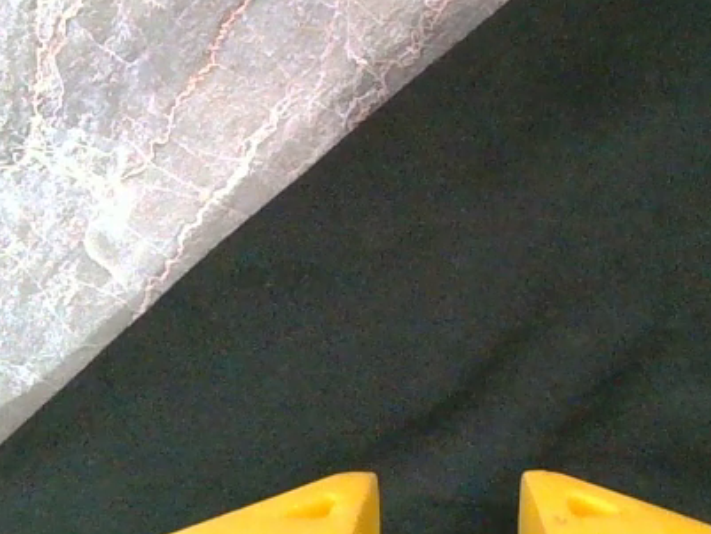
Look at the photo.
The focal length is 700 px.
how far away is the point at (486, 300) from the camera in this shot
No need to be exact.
Depth: 144 mm.
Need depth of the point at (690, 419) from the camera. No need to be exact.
Roughly 141 mm from the viewpoint.
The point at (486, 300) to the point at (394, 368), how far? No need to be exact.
25 mm or so.
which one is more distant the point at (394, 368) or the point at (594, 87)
I'd go with the point at (394, 368).
